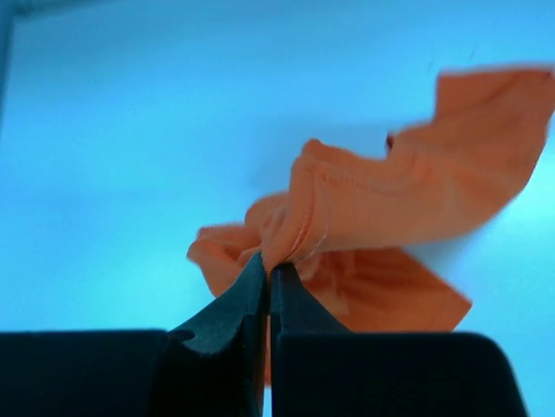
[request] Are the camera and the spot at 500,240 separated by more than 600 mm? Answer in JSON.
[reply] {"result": false}
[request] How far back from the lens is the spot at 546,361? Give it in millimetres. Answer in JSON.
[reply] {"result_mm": 350}
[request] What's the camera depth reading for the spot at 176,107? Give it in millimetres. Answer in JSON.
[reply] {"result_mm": 526}
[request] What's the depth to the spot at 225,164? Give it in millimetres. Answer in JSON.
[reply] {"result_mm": 487}
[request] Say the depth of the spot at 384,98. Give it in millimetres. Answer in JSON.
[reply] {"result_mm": 440}
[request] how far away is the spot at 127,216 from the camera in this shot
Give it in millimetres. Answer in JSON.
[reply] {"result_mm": 520}
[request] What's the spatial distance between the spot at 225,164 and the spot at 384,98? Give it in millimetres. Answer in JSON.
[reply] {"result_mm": 203}
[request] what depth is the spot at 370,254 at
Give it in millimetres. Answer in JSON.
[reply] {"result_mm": 394}
